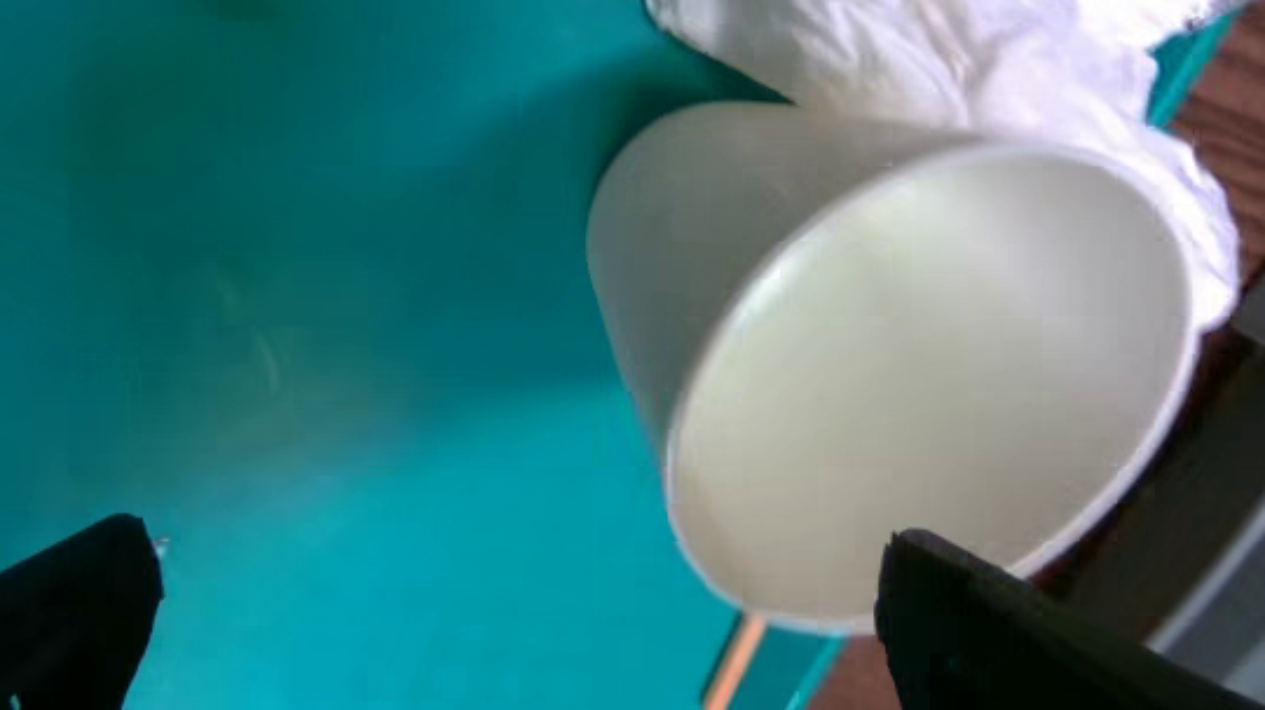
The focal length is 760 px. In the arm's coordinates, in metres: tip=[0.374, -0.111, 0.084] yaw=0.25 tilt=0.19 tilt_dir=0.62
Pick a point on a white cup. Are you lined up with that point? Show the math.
White cup: pixel (893, 336)
Spot straight below the gripper: (450, 293)
Gap right in the picture ≈ 0.080 m
Gap up in the picture ≈ 0.006 m (measured parallel to the ground, though from here the point appears below the landing spot)
Picture right, in the arm's axes = (cos(yaw), sin(yaw)) = (cos(0.25), sin(0.25)) = (0.969, 0.247)
Picture up, in the arm's axes = (-sin(yaw), cos(yaw)) = (-0.247, 0.969)
Move = gap right * picture right + gap up * picture up = 0.080 * (0.969, 0.247) + 0.006 * (-0.247, 0.969) = (0.076, 0.026) m
New position = tip + move = (0.374, -0.111) + (0.076, 0.026) = (0.450, -0.085) m
Distance to move = sqrt(0.076^2 + 0.026^2) = 0.080 m
Lined up (within 0.02 m)? 0.080 >= 0.02, so no
